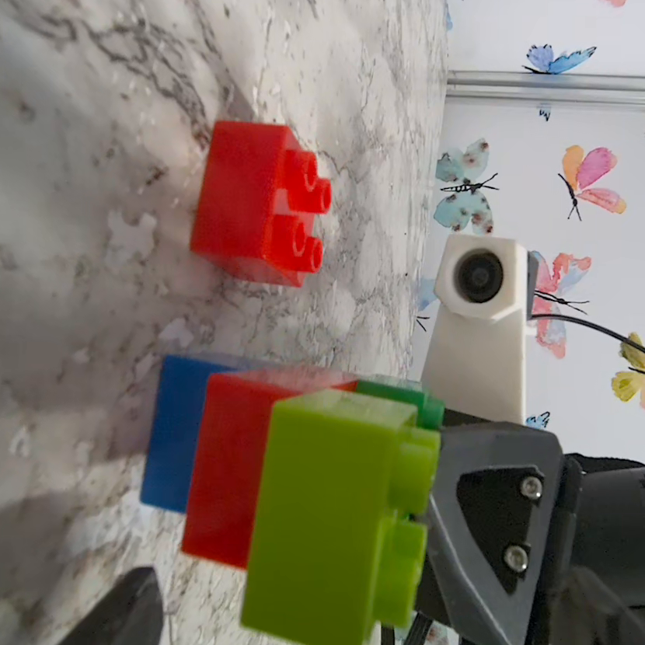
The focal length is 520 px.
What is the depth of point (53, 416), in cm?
8.8
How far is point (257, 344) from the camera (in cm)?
17.4
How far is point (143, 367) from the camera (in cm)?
11.2
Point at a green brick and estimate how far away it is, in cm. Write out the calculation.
Location: (350, 459)
Opposite edges: (256, 511), (425, 537)
Size in pixels = √((425 - 256)² + (537 - 511)²) = 171 px
True size ≈ 2.7 cm
Distance = focal length × true size / size in pixels = 520 × 2.7 / 171 = 8.2 cm
